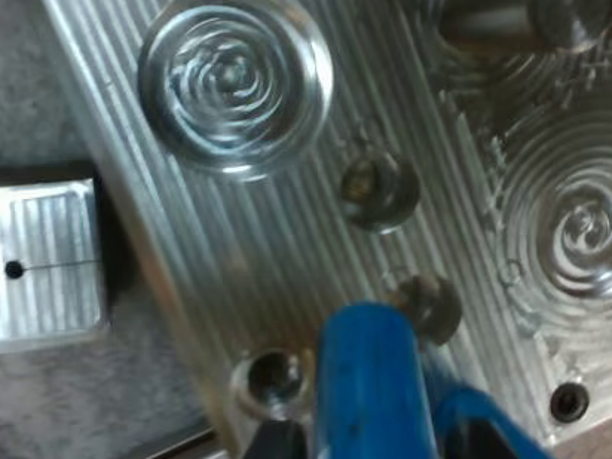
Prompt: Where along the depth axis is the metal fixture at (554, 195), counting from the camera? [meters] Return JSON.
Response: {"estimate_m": 0.207}

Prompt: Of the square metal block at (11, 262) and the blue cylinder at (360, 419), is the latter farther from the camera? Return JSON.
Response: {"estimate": false}

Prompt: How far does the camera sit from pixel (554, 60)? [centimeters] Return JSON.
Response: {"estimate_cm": 20.1}

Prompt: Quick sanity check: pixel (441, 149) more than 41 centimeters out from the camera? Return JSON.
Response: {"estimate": false}

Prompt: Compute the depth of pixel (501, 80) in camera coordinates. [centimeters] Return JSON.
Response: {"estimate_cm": 19.9}

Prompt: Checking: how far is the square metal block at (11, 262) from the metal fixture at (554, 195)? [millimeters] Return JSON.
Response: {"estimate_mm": 126}

